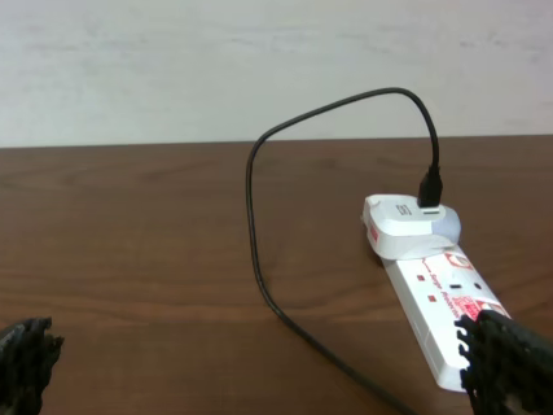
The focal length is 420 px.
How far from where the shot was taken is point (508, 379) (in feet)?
0.265

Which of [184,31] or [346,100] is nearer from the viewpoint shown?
[184,31]

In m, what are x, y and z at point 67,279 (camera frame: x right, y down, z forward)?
(-0.184, 0.063, 0.358)

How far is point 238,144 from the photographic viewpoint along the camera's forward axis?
1.975ft

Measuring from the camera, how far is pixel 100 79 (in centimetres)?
55.6

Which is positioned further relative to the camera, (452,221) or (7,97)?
(7,97)

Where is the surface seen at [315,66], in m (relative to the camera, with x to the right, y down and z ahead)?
(0.051, -0.189, 0.566)

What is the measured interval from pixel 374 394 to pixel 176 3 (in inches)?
19.14

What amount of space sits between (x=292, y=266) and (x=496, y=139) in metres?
0.408

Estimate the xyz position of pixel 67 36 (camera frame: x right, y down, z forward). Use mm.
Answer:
(-273, -223, 527)

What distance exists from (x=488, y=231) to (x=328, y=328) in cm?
20.8

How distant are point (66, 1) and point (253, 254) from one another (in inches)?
16.00

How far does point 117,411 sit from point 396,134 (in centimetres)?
51.9

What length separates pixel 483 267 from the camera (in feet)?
1.221

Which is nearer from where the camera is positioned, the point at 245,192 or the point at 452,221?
the point at 452,221

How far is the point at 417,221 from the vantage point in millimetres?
333

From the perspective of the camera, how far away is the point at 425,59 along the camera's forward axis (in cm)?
57.0

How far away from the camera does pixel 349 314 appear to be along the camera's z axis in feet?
1.064

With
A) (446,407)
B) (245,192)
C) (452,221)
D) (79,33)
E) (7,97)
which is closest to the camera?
(446,407)

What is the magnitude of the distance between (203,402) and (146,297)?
0.111 meters

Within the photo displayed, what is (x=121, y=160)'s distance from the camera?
1.845 feet

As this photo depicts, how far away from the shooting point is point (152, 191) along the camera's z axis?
1.602 feet

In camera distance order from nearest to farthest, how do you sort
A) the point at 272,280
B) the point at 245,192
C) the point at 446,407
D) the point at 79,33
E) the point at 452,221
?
the point at 446,407 < the point at 452,221 < the point at 272,280 < the point at 245,192 < the point at 79,33
